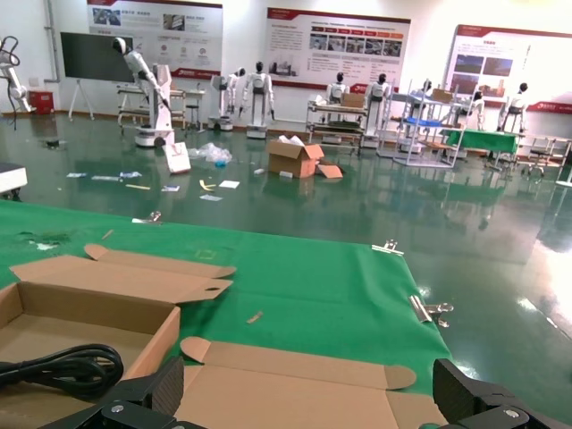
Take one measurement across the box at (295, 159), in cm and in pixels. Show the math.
True size ≈ 60.3 cm
Opposite edges: (269, 157), (316, 162)
Size in pixels = √((316 - 269)² + (162 - 157)²) = 47 px
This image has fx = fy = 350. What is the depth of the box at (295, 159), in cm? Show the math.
Distance from the camera = focal length × true size / size in pixels = 350 × 60.3 / 47 = 449.0 cm
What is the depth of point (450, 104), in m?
5.23
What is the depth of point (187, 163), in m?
4.21
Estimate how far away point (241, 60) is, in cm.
609.8
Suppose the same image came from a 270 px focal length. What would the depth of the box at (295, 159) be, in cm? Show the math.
Distance from the camera = focal length × true size / size in pixels = 270 × 60.3 / 47 = 346.4 cm
